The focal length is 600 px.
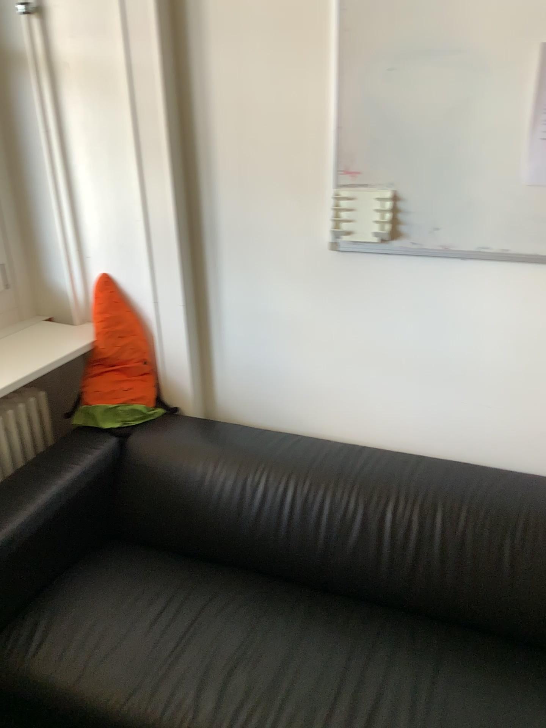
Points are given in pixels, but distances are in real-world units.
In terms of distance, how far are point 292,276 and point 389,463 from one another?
0.62m

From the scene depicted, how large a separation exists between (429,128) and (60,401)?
63.6 inches

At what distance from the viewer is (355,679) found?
1330 mm

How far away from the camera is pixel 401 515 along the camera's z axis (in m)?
1.58

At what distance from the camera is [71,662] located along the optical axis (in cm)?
139

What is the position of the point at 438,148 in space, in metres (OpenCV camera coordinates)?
(0.40, -0.50, 1.45)

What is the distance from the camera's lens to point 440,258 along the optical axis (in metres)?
1.56

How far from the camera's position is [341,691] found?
130cm

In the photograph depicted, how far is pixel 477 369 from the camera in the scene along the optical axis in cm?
164

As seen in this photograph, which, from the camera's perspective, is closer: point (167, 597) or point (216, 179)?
point (167, 597)

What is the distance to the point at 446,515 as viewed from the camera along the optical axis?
5.06 feet

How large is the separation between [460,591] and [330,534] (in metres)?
0.36

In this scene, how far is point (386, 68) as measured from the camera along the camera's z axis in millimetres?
1437

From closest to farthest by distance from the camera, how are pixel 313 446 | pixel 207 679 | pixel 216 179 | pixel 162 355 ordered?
pixel 207 679
pixel 216 179
pixel 313 446
pixel 162 355

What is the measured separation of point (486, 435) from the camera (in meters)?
1.69

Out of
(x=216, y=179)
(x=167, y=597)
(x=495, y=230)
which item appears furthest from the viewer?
(x=216, y=179)

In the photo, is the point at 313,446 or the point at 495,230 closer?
the point at 495,230

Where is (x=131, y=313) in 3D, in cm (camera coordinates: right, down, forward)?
(-47, -14, 199)

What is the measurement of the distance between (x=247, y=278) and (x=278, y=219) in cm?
21

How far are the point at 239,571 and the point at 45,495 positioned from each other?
583 millimetres

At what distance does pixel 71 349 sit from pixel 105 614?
2.67 ft

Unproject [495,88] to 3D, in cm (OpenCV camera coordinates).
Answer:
(50, -60, 136)

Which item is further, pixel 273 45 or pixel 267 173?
pixel 267 173
